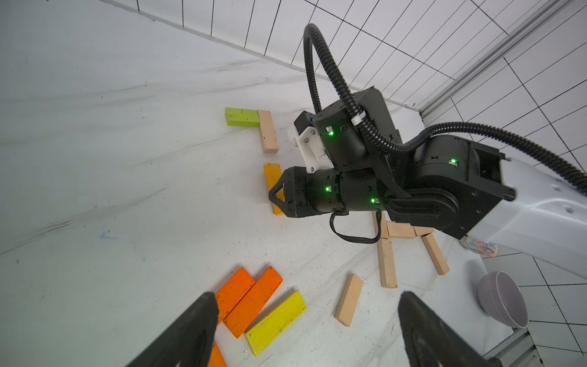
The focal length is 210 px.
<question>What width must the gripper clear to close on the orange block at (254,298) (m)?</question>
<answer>about 0.030 m</answer>
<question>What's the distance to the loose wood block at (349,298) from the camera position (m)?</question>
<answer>about 0.351 m</answer>
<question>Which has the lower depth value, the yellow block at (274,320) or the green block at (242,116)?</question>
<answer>the yellow block</answer>
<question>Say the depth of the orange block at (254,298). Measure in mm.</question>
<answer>about 288 mm</answer>
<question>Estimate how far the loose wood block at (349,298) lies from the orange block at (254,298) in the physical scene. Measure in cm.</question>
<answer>about 16.2 cm</answer>
